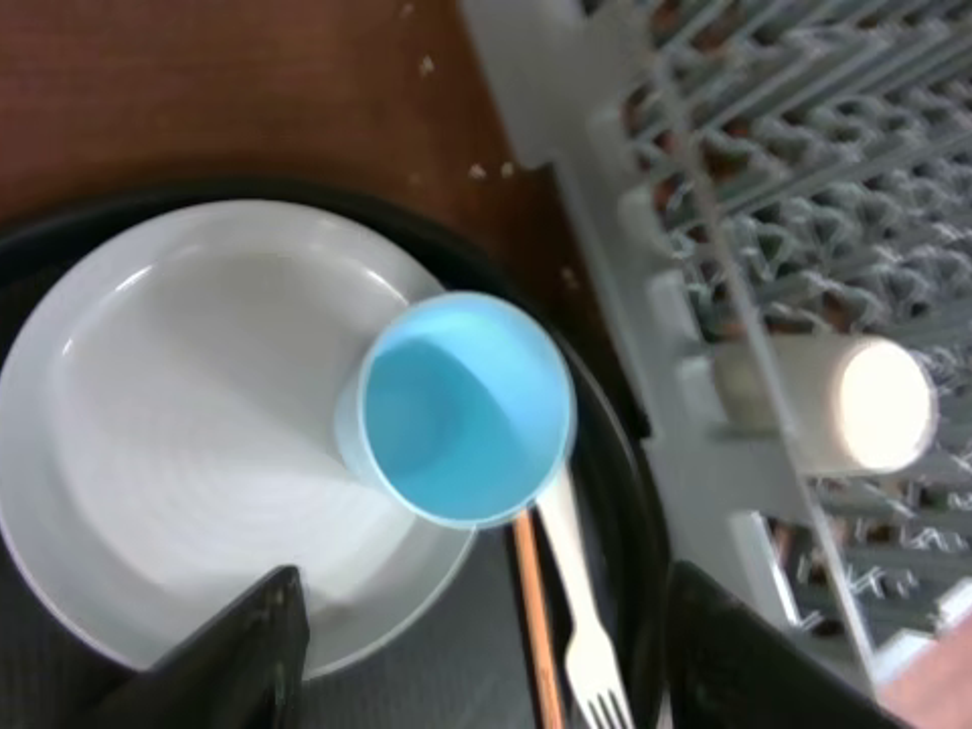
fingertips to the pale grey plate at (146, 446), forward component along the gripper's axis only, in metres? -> Close to 0.144 m.
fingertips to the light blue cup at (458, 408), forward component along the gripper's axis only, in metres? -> Close to 0.183 m.
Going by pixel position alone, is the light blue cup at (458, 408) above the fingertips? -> Yes.
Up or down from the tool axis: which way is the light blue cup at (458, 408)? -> The gripper should go down.
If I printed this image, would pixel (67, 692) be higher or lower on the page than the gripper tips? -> Pixel (67, 692) is lower in the image.
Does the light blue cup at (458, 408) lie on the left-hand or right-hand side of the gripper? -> I'd say left.
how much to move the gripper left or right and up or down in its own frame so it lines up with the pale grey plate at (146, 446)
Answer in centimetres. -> Go 13.3 cm left and 6.8 cm down.
